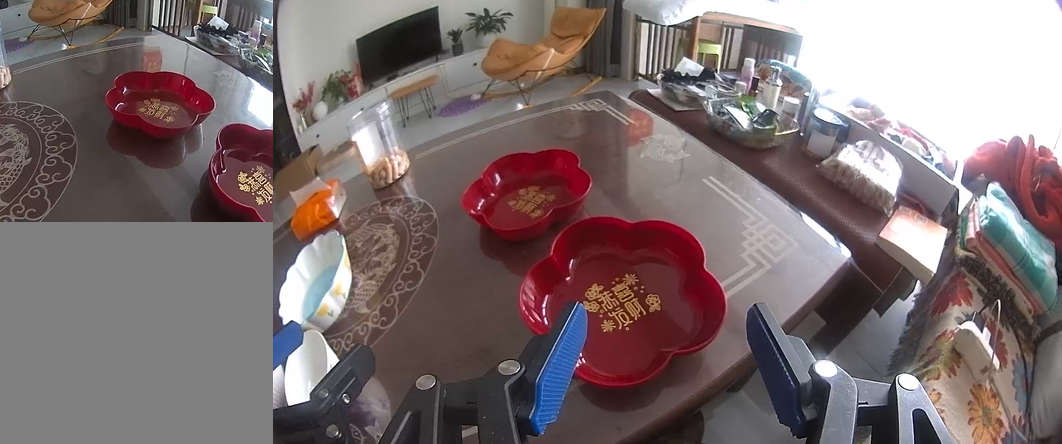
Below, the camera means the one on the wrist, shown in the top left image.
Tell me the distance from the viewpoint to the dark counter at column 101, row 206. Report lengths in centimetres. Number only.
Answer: 25.6
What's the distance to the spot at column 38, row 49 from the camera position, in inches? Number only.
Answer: 76.9
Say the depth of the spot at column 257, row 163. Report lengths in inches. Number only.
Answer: 12.1
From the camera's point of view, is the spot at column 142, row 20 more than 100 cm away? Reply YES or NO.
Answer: YES.
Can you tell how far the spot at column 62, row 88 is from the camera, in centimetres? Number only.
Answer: 47.6
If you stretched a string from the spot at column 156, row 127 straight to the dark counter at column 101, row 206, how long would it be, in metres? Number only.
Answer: 0.130
